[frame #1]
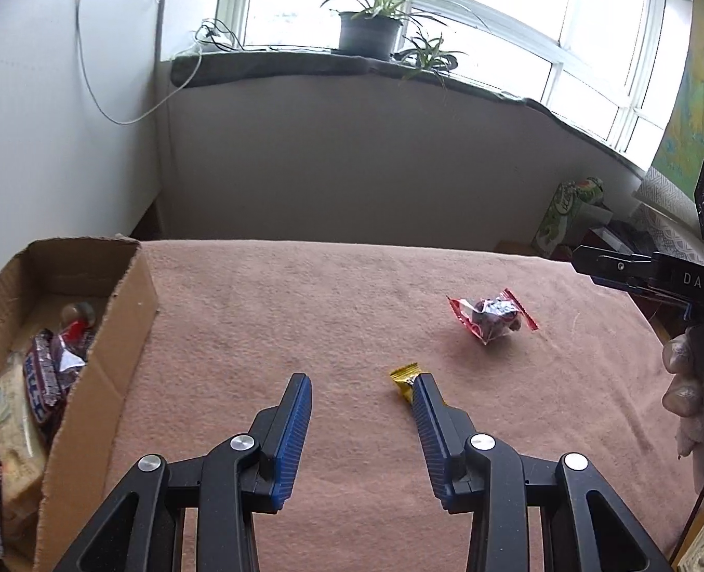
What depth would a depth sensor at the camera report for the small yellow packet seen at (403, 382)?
Roughly 214 millimetres.
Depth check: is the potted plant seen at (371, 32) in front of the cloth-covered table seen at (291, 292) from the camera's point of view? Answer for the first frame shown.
No.
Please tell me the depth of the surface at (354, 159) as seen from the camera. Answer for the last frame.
Roughly 695 millimetres.
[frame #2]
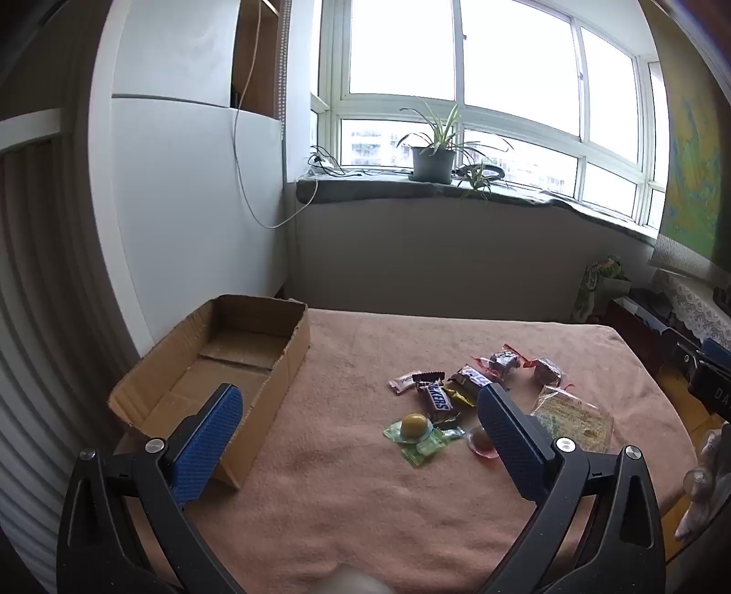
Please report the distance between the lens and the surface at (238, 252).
Roughly 576 millimetres.
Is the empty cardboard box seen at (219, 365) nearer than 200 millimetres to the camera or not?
No.
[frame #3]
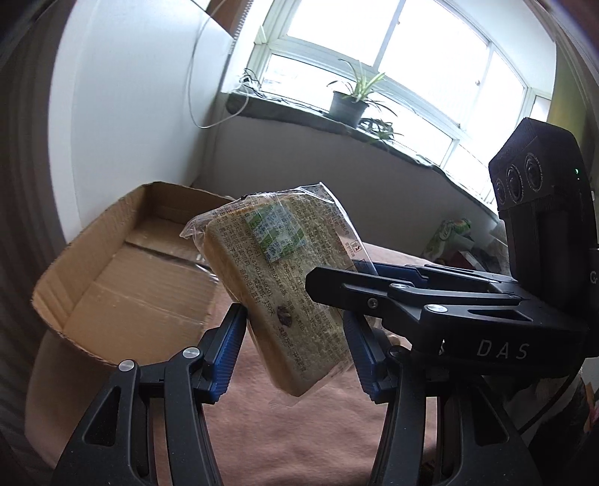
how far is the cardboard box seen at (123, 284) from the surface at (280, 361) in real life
Roughly 222 millimetres.
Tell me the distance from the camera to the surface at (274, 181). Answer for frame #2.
Roughly 720 millimetres.
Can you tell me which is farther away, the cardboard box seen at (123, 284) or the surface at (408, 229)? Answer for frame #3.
The surface at (408, 229).
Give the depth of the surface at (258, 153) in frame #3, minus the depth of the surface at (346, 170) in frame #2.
-469 millimetres.
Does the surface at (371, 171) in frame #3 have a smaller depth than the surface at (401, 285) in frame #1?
No.
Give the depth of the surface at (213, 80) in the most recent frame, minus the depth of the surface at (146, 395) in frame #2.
264 millimetres.
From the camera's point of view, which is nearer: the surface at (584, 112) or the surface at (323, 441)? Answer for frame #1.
The surface at (323, 441).
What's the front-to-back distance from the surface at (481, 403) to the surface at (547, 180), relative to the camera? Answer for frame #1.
Roughly 578 millimetres.
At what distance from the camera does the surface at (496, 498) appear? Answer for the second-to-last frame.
Roughly 195 millimetres.
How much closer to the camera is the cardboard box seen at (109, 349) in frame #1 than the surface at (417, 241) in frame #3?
890 millimetres.
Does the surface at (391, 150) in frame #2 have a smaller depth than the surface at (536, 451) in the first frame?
No.
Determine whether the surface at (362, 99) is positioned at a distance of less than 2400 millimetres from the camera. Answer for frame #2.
Yes.
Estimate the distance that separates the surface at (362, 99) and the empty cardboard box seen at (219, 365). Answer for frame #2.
Roughly 1499 millimetres.
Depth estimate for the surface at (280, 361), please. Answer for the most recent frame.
Roughly 102 millimetres.
